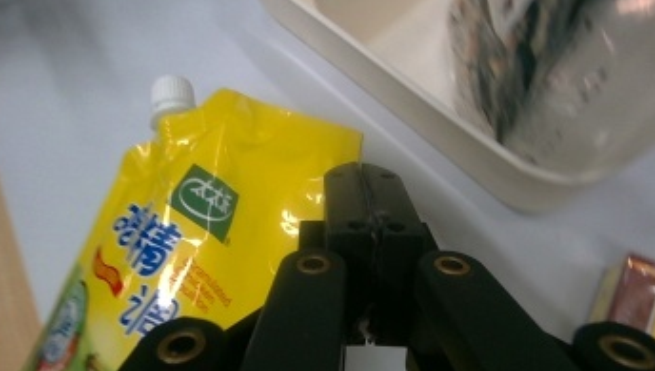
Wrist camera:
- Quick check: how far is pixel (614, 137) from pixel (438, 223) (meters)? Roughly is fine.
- About 0.08 m apart.
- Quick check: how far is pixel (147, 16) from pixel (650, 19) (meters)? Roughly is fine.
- About 0.29 m apart.
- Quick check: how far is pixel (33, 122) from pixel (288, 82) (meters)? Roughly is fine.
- About 0.18 m apart.
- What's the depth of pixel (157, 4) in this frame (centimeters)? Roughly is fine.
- The camera is 29 cm from pixel (157, 4).
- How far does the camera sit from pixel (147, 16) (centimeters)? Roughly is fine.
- Around 29 cm.
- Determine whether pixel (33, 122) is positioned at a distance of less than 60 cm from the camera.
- yes
